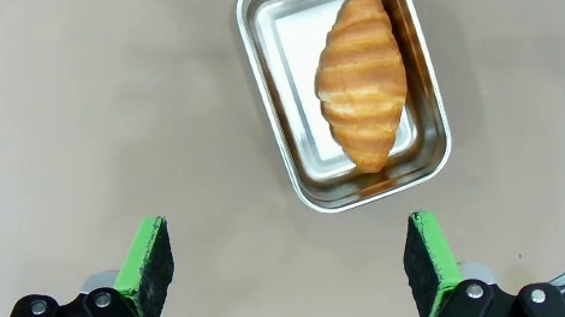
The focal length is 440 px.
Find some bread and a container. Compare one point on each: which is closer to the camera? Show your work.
Bread: at (361, 82), depth ≈ 32.2 cm
Container: at (289, 6), depth ≈ 35.6 cm
Compare the depths: 32.2 < 35.6
Closer to the camera: bread
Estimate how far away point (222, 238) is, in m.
0.38
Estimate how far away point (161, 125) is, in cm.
36.5
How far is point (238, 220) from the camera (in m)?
0.38
